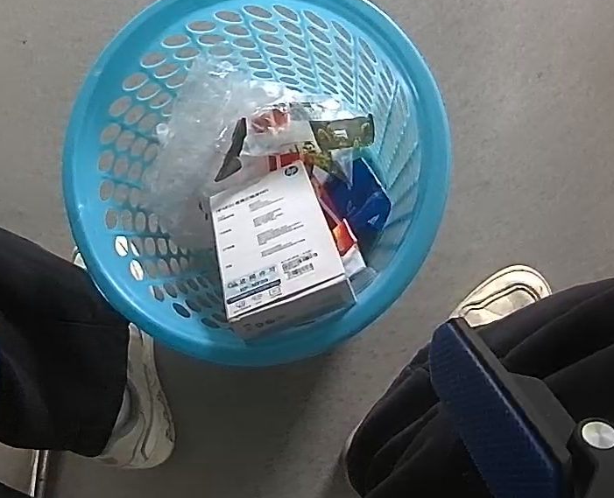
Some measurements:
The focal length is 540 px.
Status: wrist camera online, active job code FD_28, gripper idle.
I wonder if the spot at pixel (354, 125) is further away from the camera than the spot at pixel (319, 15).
Yes
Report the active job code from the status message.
The active job code is FD_28.
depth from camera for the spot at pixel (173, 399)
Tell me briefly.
Its depth is about 57.6 cm.
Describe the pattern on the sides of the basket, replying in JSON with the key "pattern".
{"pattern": "rows of oval holes"}
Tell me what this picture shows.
A light blue plastic basket holding a white HP box, clear plastic wrapping and colourful packaging sits on a grey floor between a person's feet.
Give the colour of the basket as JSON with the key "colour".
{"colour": "light blue"}
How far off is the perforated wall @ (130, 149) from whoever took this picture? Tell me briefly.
About 40.3 cm from the camera.
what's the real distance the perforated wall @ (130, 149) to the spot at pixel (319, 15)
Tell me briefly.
Around 18.0 cm.
